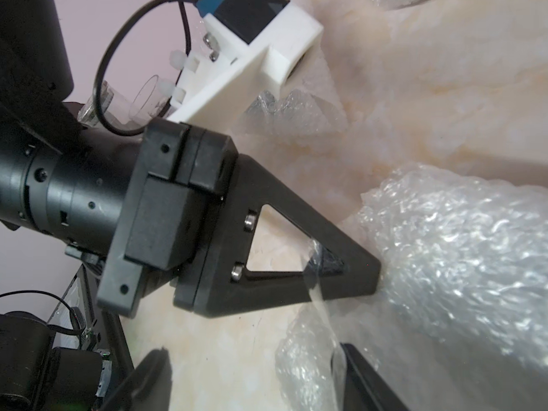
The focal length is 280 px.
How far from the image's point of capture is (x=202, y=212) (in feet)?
0.362

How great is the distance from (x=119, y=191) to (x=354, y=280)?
0.362ft

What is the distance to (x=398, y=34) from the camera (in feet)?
0.947

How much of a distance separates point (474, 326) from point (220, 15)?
0.160m

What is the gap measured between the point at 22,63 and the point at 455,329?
184 mm

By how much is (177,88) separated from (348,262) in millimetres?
115

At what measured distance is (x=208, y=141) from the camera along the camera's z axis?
9.4 cm

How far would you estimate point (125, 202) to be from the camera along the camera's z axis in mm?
91

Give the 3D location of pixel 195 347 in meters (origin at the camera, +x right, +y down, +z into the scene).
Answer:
(-0.081, 0.134, 0.279)

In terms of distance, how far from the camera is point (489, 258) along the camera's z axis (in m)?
0.107

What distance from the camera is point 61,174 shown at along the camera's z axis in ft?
0.374

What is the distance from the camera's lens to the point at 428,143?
0.219m

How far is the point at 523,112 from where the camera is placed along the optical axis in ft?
0.621

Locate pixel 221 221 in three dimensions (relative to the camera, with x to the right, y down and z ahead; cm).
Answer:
(-2.3, 0.6, 11.7)

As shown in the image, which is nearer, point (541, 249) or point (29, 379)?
point (541, 249)

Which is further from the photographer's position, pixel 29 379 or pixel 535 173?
pixel 29 379

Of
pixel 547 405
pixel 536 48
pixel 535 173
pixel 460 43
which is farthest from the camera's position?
pixel 460 43

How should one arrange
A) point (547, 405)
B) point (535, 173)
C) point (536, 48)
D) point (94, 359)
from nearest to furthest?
point (547, 405) → point (535, 173) → point (536, 48) → point (94, 359)

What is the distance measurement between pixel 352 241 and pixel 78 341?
16.90 inches

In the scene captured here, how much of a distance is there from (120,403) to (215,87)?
10.8cm

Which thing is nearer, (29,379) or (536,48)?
(536,48)

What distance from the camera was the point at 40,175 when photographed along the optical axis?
0.379ft

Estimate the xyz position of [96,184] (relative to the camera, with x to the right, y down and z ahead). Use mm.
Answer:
(-76, -9, 114)
